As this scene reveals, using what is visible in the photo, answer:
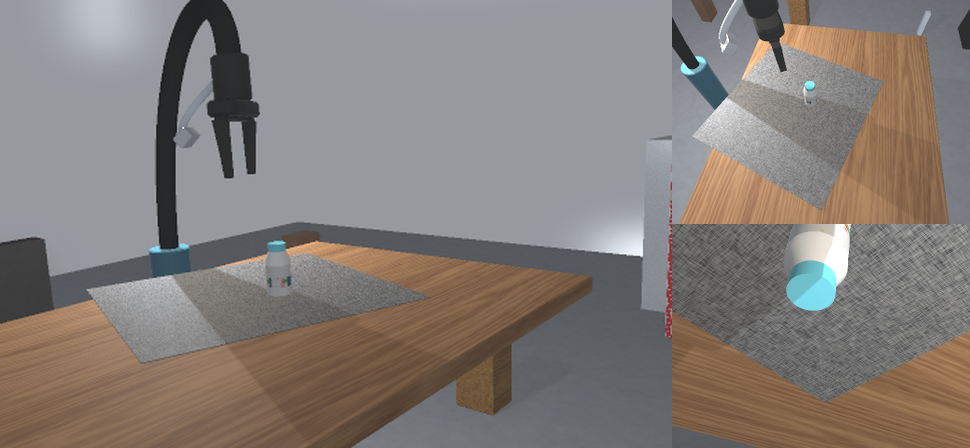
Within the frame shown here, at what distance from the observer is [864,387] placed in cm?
45.3

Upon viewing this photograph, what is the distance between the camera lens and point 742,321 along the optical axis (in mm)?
385

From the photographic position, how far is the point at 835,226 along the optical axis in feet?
0.818

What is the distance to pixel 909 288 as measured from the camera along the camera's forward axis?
0.332m

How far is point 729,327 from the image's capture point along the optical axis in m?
0.393

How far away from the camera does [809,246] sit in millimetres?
232

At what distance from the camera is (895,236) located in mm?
294
